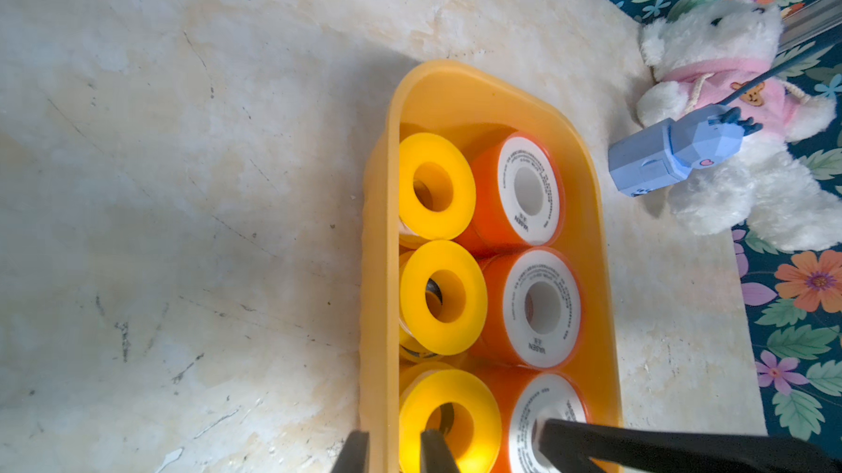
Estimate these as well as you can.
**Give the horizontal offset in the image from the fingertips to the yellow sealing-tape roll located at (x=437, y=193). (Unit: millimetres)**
22 millimetres to the right

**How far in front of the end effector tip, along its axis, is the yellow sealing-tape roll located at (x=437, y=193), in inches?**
4.9 inches

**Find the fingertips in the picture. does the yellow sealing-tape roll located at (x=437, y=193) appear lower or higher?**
higher

